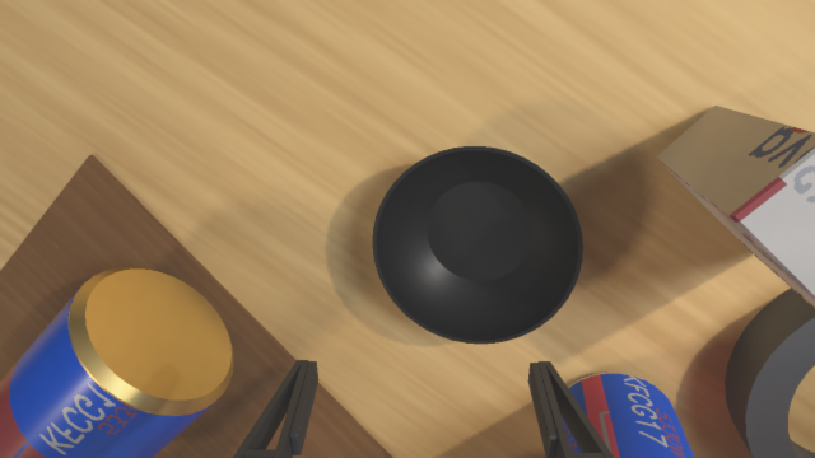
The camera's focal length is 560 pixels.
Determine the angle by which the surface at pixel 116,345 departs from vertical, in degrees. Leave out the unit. 0
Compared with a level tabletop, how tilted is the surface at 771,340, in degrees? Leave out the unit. 90
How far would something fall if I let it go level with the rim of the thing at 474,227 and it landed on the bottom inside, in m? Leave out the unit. 0.023
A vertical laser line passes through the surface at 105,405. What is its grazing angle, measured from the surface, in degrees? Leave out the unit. 80
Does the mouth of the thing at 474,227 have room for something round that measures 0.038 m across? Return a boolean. True
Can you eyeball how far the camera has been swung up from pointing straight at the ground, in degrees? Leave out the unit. 21
